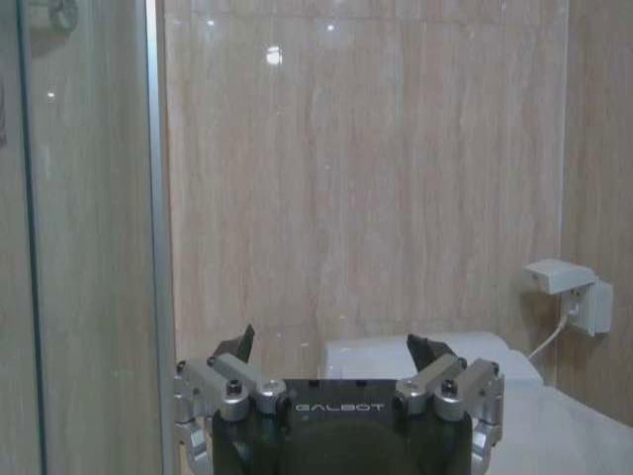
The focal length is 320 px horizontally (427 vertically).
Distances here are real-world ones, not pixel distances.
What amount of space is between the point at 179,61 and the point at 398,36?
0.558 meters

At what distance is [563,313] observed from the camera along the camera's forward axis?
80.7 cm

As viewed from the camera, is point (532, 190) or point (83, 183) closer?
point (83, 183)

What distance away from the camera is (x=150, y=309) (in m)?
0.755

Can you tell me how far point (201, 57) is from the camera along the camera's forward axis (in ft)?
2.625

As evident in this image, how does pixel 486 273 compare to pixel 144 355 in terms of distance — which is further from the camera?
pixel 486 273

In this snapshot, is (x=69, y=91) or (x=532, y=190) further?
(x=532, y=190)

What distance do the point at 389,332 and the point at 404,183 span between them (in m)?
0.301

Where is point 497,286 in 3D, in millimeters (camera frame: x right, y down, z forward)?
(490, 91, 875)

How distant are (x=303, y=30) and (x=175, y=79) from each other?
0.333m

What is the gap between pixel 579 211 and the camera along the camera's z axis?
824 millimetres

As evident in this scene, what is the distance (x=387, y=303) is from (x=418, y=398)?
29.44 inches

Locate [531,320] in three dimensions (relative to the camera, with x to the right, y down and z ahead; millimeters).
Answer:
(593, 163, 888)

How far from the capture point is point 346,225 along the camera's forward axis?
0.833m

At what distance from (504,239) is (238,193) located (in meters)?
0.717

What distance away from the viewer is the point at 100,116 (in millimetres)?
770

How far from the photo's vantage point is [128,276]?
2.444ft

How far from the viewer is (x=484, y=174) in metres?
0.853

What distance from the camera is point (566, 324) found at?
0.815 m

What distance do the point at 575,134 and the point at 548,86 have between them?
118mm

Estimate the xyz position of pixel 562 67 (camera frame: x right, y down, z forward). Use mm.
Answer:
(657, -354, 857)
